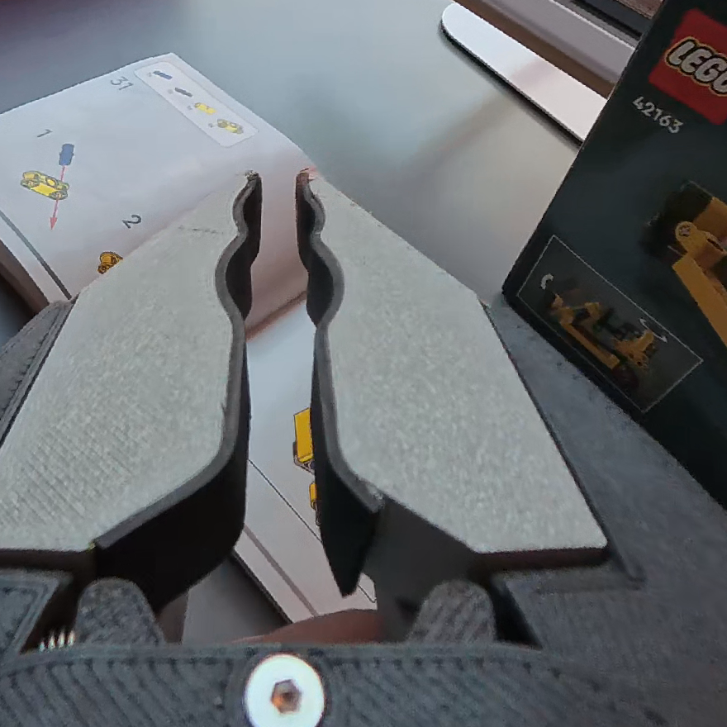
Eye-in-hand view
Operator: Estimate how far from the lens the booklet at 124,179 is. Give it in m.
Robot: 0.195 m
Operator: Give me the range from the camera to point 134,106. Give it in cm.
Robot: 21.2 cm
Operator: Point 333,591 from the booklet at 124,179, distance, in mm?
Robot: 131 mm
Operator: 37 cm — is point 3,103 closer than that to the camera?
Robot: yes
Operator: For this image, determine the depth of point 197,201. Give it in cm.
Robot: 19.8 cm
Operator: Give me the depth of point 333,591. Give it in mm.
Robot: 177 mm
